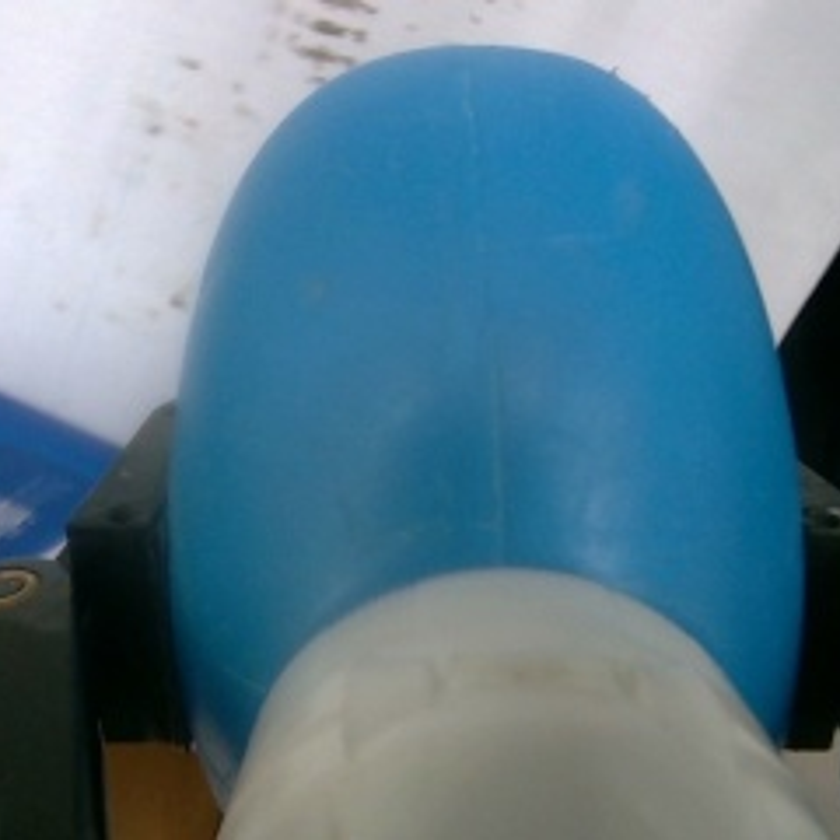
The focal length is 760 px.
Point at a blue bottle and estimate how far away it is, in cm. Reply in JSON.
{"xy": [481, 397], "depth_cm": 6.9}
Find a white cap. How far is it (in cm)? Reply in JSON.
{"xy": [505, 708], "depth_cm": 5.1}
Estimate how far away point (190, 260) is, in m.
0.349
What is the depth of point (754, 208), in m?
0.326
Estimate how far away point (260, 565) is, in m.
0.070
